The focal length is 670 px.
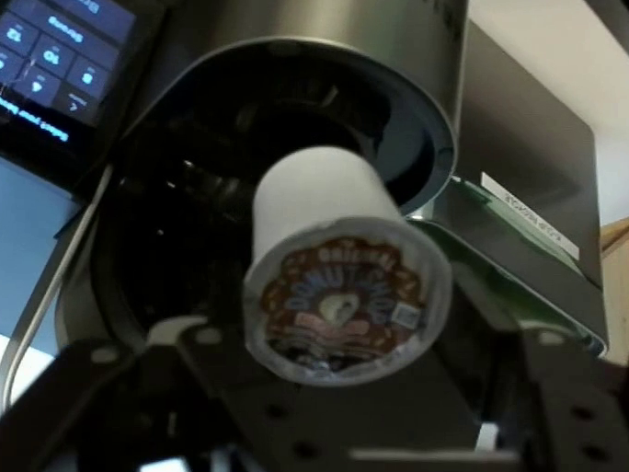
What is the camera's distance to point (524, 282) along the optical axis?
0.506m

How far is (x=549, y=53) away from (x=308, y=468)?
0.578 m

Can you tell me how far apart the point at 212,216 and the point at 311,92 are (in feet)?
0.272

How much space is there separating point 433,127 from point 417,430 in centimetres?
35.9

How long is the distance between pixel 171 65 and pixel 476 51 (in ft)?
1.176

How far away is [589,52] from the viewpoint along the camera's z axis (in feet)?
1.943

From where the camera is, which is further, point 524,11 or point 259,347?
point 524,11

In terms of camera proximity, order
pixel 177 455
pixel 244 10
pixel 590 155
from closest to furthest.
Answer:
1. pixel 177 455
2. pixel 244 10
3. pixel 590 155

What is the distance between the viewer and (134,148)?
289 mm

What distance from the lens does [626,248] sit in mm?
749

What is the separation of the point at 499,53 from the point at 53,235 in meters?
0.422

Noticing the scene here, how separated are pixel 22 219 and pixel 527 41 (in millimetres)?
451

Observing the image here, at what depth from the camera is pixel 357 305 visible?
152mm

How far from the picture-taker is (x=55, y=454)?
8.8cm

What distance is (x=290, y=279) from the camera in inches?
5.75

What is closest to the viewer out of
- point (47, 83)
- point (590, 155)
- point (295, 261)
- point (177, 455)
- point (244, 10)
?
point (177, 455)

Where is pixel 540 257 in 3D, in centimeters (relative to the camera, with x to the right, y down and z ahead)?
(16.4, 1.6, 52.9)

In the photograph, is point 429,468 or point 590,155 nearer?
point 429,468

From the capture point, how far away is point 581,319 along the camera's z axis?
543 millimetres

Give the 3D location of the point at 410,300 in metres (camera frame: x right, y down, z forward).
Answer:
(0.021, 0.014, 0.154)

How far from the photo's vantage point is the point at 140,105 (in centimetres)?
28.8

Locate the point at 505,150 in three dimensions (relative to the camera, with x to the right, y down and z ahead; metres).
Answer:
(0.143, -0.066, 0.545)

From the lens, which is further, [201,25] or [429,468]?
[201,25]
